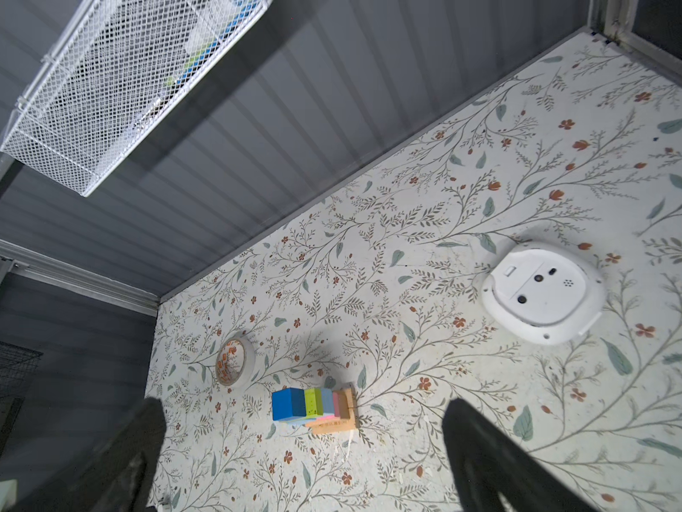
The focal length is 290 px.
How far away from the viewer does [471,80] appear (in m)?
0.547

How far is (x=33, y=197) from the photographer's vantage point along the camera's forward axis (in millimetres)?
510

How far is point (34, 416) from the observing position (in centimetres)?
54.9

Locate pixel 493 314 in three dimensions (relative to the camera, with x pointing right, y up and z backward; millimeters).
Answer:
(176, -64, -366)

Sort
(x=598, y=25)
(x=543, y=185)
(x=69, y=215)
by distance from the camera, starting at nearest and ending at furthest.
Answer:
(x=543, y=185) → (x=598, y=25) → (x=69, y=215)

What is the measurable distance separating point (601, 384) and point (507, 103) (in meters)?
0.400

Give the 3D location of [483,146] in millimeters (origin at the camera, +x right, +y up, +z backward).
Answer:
(228, 168, -500)

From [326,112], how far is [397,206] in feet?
0.680

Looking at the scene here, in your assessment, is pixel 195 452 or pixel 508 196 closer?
pixel 508 196

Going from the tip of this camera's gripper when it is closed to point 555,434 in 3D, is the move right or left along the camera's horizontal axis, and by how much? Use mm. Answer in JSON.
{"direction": "right", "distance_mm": 231}

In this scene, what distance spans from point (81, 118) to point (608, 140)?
2.320 feet

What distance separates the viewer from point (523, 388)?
0.358 metres

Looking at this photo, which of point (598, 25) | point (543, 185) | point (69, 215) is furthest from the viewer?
point (69, 215)

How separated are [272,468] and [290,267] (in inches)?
13.22

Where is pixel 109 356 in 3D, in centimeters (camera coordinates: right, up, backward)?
(-64.1, -26.2, -71.9)

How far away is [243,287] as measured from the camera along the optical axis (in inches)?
26.14

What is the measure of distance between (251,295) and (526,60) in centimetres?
67.3

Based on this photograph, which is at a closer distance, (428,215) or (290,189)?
(428,215)

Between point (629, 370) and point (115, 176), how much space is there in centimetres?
80.3

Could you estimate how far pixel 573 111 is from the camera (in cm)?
45.3

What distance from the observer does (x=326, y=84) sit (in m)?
0.487

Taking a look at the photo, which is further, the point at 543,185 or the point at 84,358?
the point at 84,358

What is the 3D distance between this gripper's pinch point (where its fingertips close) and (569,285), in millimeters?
354

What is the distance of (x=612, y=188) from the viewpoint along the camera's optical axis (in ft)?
1.289

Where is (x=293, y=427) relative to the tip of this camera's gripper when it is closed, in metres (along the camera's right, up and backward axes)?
(-0.067, -0.215, -0.374)

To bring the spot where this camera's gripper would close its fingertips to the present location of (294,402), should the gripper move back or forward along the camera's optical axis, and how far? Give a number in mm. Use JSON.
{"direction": "forward", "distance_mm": 246}

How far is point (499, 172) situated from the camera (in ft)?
1.541
